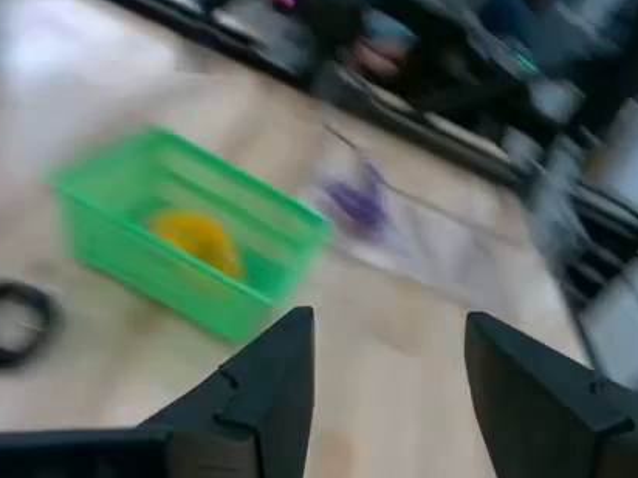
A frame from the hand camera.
**Question:** am i right that pixel x=367, y=268 is further from camera than pixel x=366, y=19
**Answer:** Nope

**Question:** Give an estimate of the distance between pixel x=488, y=290 and pixel x=463, y=441.
**Answer:** roughly 21.6 centimeters

**Question:** Give the depth of pixel x=488, y=290 relative to the camera.
**Answer:** Close to 51.6 centimeters.

**Question:** Find the depth of pixel x=463, y=441.
**Answer:** 33.5 centimeters from the camera.

**Question:** Estimate, in the real 3D scene, the distance from pixel x=366, y=19 to pixel x=353, y=423.
**Answer:** Looks like 54.4 centimeters.

**Question:** Give the 3D distance separating pixel x=59, y=378 and pixel x=72, y=169.
**Answer:** About 12.5 centimeters apart.

